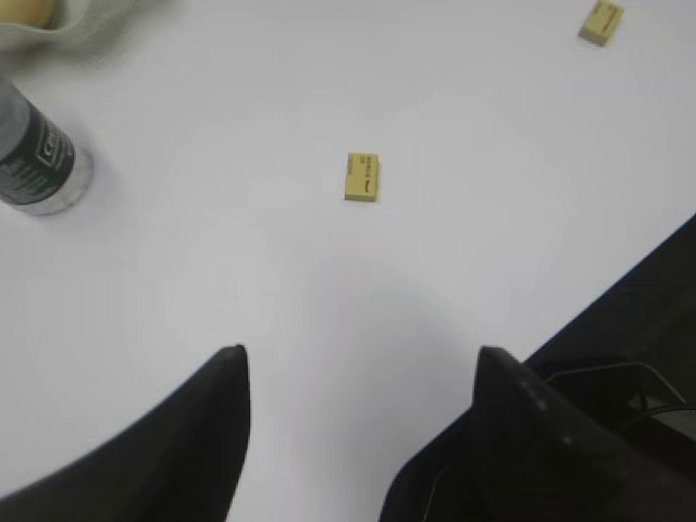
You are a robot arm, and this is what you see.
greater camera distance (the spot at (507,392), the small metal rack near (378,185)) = Not in this picture
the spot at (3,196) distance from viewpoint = 33.1 centimeters
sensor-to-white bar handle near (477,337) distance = Not visible
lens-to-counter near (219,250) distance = 35.8 centimeters
